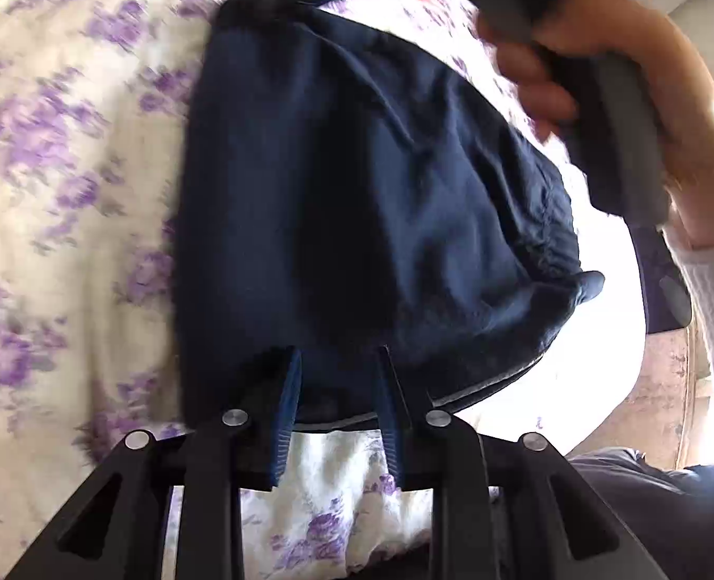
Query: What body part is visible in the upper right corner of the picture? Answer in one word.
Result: Hand
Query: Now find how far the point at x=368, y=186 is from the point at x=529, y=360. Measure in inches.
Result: 5.3
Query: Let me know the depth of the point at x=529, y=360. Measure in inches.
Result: 6.7
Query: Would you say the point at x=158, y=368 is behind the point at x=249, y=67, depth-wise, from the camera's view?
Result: No
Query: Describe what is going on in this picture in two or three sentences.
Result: A dark navy piece of fabric, possibly a garment, lies on a pale cloth printed with purple flowers. A black two-jawed gripper reaches in from the bottom edge, with its jaws open near the fabric's lower edge. At the upper right, a person's hand holds a dark device or handle.
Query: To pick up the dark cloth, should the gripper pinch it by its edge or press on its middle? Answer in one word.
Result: Edge
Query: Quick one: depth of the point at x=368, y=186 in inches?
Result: 5.6
